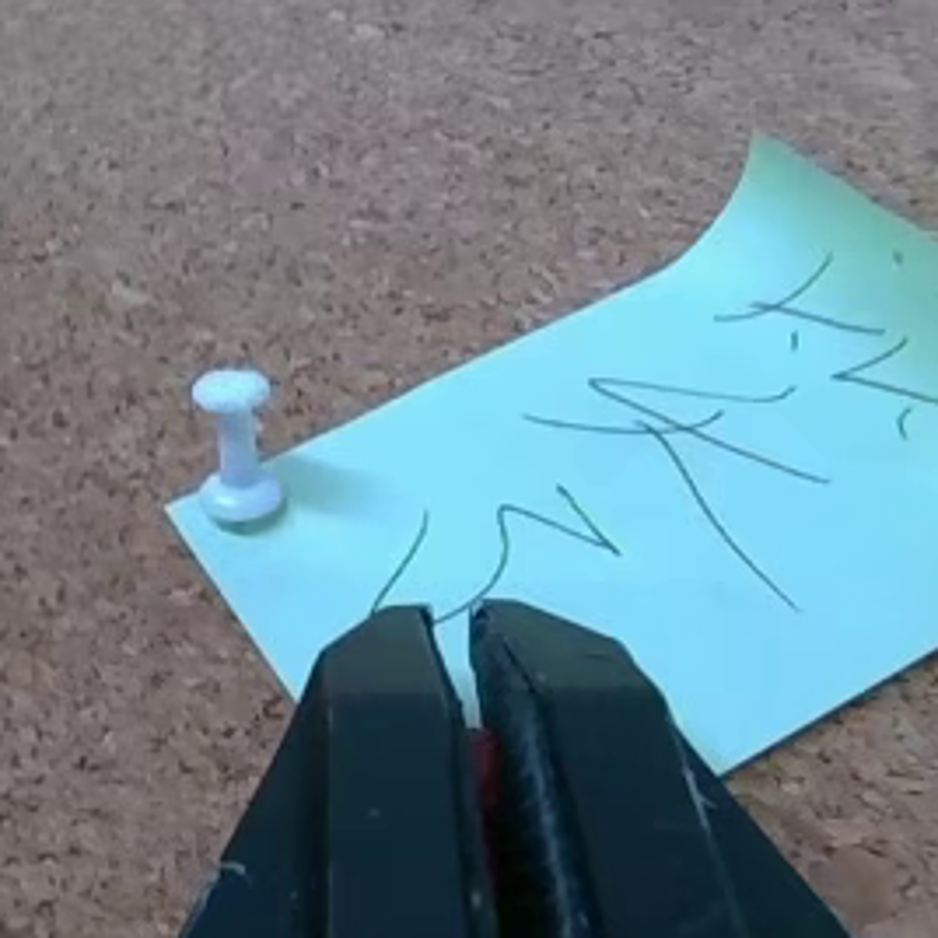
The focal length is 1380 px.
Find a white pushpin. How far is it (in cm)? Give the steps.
Position in the image: (239, 446)
Endpoints: (230, 368), (242, 528)
Span in pixels = sqrt((242 - 230)^2 + (528 - 368)^2) = 160 px
True span ≈ 1.5 cm
Distance = focal length * true span / span in pixels = 1380 * 1.5 / 160 = 12.9 cm
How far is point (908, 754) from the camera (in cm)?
10.4
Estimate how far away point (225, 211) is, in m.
0.16
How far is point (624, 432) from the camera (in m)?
0.13
